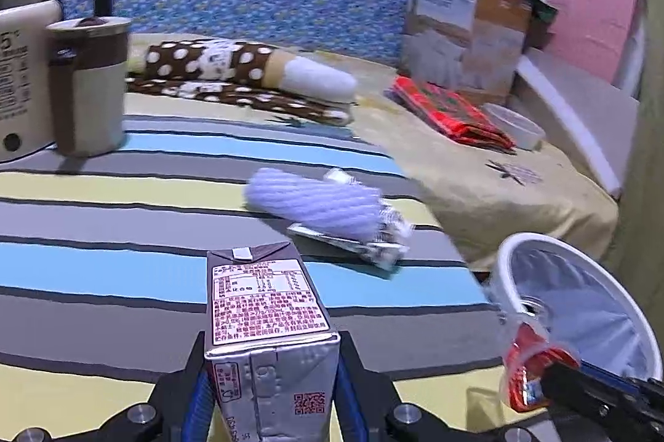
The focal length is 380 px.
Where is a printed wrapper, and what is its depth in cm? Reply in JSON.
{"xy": [272, 340], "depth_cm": 9.9}
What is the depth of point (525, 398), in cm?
14.4
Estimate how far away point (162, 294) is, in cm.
22.8
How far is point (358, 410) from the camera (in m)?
0.083
